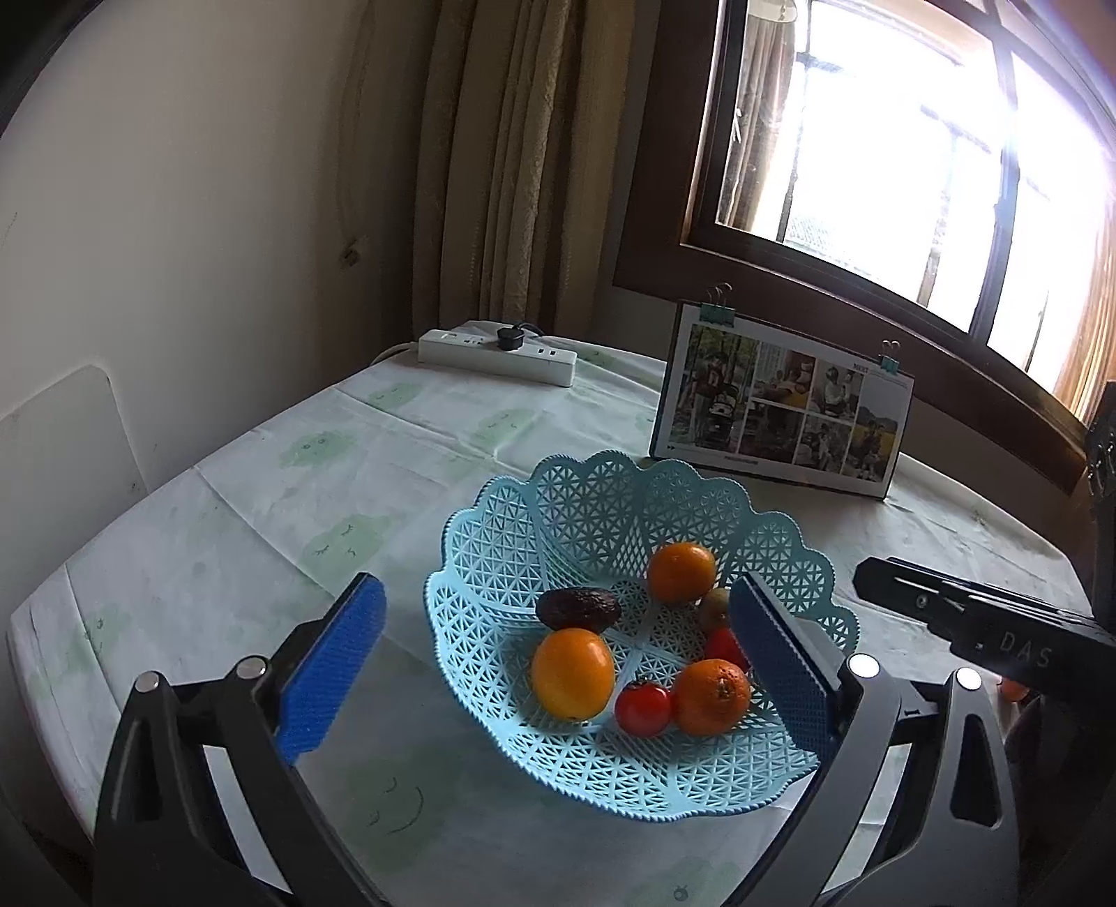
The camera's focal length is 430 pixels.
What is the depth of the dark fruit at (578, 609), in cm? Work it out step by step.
Real span ~ 4.1 cm
Edge pixels: (535, 606), (620, 612)
Span in pixels = sqrt((620 - 535)**2 + (612 - 606)**2) = 85 px
Distance = focal length * real span / span in pixels = 430 * 4.1 / 85 = 20.7 cm
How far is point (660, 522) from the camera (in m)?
0.272
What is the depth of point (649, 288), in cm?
78.9
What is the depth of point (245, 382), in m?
0.553
